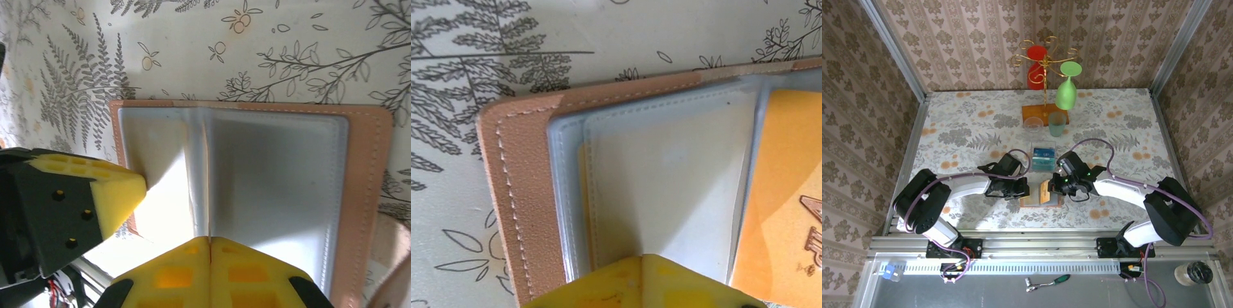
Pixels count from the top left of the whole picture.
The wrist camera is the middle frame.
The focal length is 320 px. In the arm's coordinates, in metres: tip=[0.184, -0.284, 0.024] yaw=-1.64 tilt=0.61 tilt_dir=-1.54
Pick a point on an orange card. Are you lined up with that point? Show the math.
Orange card: pixel (812, 212)
Spot straight below the gripper: (622, 251)
Gap right in the image ≈ 0.063 m
Gap up in the image ≈ 0.005 m
Image right, in the arm's axes = (cos(yaw), sin(yaw)) = (cos(-1.64), sin(-1.64)) = (-0.069, -0.998)
Image up, in the arm's axes = (-sin(yaw), cos(yaw)) = (0.998, -0.069)
Move = gap right × image right + gap up × image up = 0.063 × (-0.069, -0.998) + 0.005 × (0.998, -0.069) = (0.001, -0.063) m
Goal = tip + move = (0.184, -0.284) + (0.001, -0.063) = (0.185, -0.347) m
Length of the move = √(0.001² + (-0.063)²) = 0.063 m
Lined up (within 0.02 m)? 0.063 ≥ 0.02, so no
